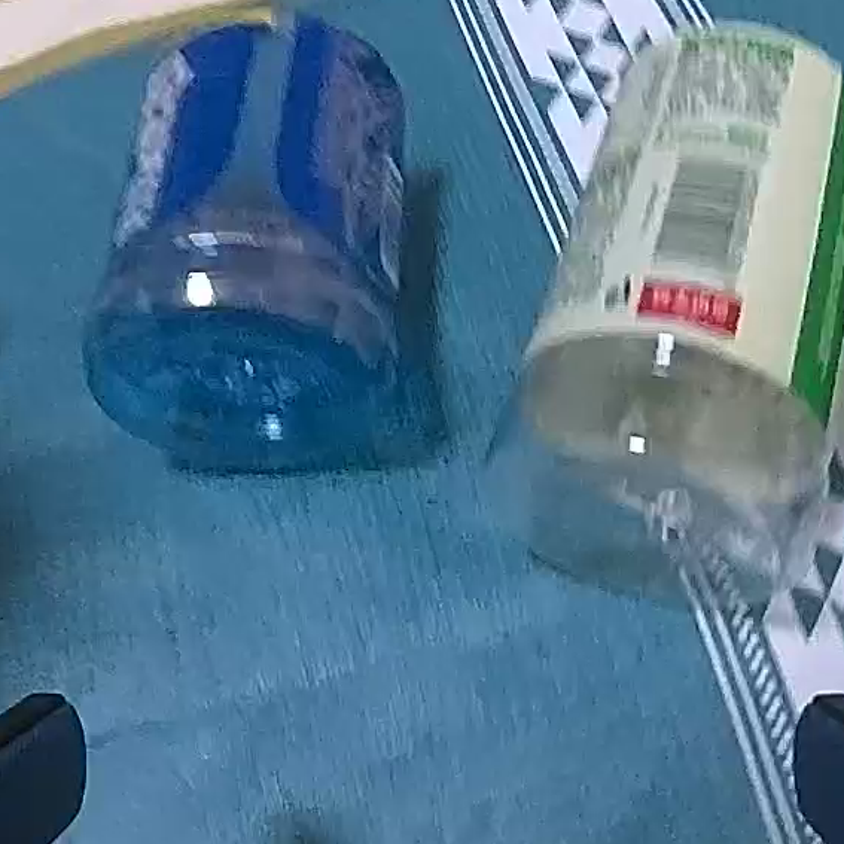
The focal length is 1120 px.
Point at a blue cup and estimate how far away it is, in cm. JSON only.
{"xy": [259, 273], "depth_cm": 20.6}
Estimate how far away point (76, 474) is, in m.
0.262
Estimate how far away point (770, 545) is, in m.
0.219
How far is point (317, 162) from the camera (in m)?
0.223
